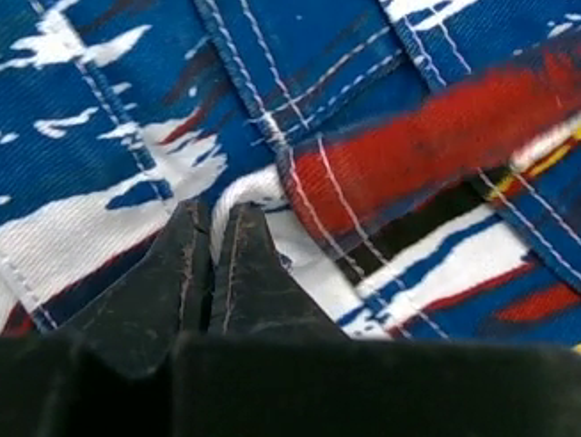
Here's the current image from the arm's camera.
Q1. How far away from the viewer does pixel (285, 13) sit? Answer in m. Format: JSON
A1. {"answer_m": 0.159}

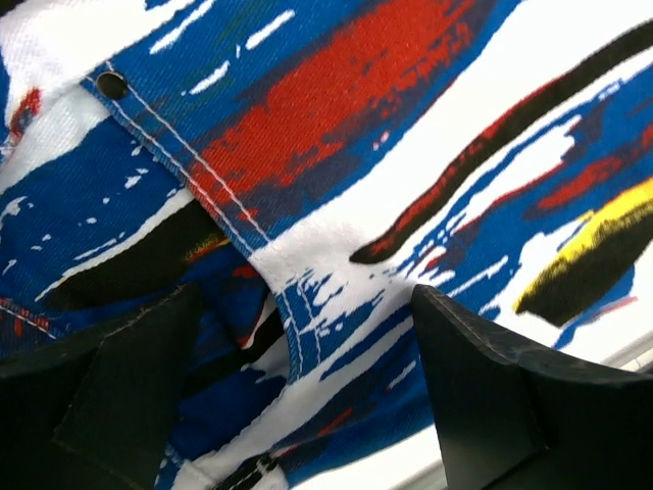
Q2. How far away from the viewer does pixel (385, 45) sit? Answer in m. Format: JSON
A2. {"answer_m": 0.125}

